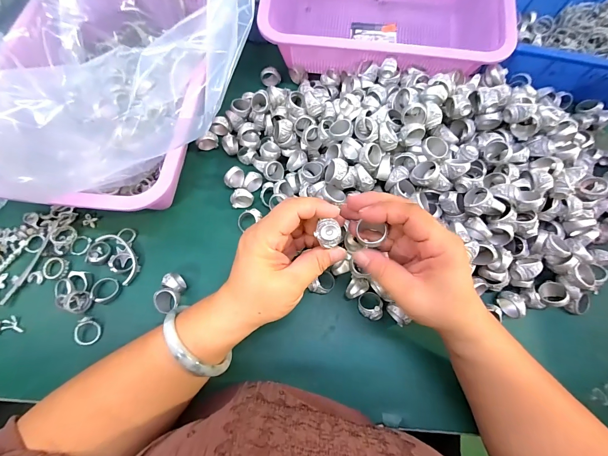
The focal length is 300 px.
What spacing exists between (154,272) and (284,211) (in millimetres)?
194

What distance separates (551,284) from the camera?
31.1cm

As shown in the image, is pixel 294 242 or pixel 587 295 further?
pixel 587 295

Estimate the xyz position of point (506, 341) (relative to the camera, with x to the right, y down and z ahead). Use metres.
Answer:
(0.162, 0.090, 0.240)

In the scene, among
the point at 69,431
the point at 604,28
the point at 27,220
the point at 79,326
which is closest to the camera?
the point at 69,431

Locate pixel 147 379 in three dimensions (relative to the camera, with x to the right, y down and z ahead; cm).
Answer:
(-11.8, 11.5, 22.8)

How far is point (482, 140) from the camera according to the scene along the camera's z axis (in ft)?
0.994

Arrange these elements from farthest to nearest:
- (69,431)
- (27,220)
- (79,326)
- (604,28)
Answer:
1. (604,28)
2. (27,220)
3. (79,326)
4. (69,431)

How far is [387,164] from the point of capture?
31.0 cm

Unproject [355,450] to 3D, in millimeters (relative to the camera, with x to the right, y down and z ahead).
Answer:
(35, 152, 207)

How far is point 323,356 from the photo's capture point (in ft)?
1.010

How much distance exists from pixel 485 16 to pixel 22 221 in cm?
61.3

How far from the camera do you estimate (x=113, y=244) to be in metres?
0.334

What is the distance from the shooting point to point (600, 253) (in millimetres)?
325

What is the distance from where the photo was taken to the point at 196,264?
13.27 inches

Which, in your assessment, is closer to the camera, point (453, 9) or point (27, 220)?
point (27, 220)

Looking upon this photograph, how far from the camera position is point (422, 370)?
0.301 m

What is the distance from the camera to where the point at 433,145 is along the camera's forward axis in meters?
0.309

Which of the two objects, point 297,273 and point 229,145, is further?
point 229,145

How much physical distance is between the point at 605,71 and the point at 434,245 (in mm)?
382

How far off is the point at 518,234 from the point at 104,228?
448 millimetres

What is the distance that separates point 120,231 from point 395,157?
31.6 cm

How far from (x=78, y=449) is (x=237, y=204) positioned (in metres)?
0.242
